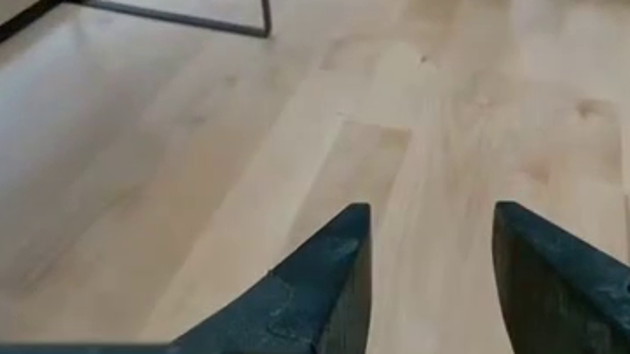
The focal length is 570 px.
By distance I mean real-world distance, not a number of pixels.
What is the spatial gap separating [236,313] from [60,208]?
12.51 inches

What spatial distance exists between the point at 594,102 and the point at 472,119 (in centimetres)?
9.8

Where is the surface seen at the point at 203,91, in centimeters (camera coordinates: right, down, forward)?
(-8.1, -6.4, 42.9)

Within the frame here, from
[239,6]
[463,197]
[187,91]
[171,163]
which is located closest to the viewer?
[463,197]

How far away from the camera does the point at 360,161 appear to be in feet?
1.21

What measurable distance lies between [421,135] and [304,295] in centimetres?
32.2

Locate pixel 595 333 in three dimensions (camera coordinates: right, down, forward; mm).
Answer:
(33, 19, 64)

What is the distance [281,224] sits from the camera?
0.34 metres

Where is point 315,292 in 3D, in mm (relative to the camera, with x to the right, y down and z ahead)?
(0, 14, 71)

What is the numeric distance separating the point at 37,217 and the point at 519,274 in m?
0.32

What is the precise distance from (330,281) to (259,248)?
9.95 inches

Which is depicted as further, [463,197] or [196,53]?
[196,53]

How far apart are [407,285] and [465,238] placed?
47mm

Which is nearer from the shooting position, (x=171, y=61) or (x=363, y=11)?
(x=171, y=61)

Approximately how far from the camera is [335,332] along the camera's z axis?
0.227 ft

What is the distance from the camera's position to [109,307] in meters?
0.30

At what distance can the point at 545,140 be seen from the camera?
371 mm

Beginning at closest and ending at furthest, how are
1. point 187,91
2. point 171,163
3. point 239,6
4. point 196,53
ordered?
point 171,163 < point 187,91 < point 196,53 < point 239,6

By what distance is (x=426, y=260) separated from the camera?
309mm

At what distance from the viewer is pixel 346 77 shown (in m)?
0.43

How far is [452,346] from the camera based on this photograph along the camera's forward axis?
10.72 inches

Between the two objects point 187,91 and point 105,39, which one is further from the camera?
point 105,39

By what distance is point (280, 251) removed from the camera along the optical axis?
320 mm
